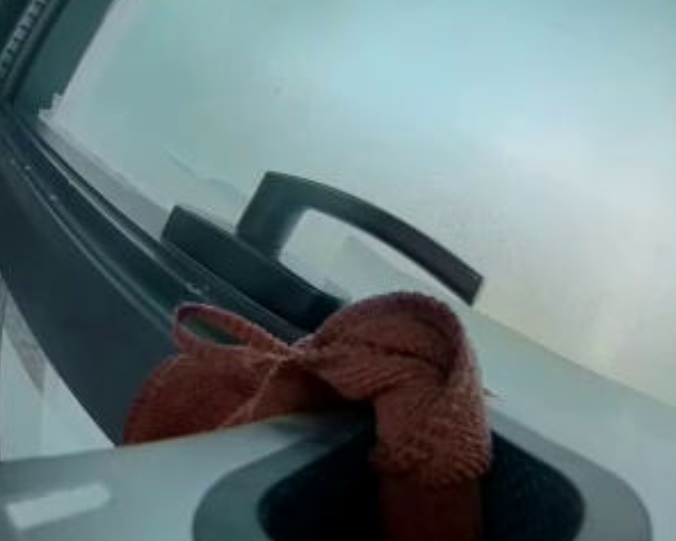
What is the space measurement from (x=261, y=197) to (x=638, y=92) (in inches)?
8.67

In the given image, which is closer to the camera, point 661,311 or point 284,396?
point 284,396

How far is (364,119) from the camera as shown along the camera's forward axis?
0.638ft

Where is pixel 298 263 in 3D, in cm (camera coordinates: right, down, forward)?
(-2.1, -0.3, 18.3)

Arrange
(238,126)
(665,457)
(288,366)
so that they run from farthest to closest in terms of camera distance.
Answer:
1. (238,126)
2. (665,457)
3. (288,366)

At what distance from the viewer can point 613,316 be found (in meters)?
0.140

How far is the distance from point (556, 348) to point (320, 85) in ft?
0.689

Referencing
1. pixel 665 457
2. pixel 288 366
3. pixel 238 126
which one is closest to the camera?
pixel 288 366

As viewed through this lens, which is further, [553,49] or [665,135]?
[553,49]

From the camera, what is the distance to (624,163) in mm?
136

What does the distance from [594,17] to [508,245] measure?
0.160 meters

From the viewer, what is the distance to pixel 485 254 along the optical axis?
0.546 ft

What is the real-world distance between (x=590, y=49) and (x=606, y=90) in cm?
3.0

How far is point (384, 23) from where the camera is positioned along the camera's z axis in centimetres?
19.2

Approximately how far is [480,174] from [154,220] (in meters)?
0.200

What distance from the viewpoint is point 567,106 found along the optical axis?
5.84 inches

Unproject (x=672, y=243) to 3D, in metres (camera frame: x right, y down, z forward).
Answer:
(0.172, -0.010, 0.126)

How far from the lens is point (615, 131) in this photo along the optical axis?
138 millimetres

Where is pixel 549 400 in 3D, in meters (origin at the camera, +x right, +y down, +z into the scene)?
(0.104, 0.071, 0.152)

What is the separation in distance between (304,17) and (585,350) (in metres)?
0.283

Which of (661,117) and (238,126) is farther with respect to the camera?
(238,126)

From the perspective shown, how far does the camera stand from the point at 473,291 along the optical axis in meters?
0.122

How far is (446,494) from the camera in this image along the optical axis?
7.5 cm
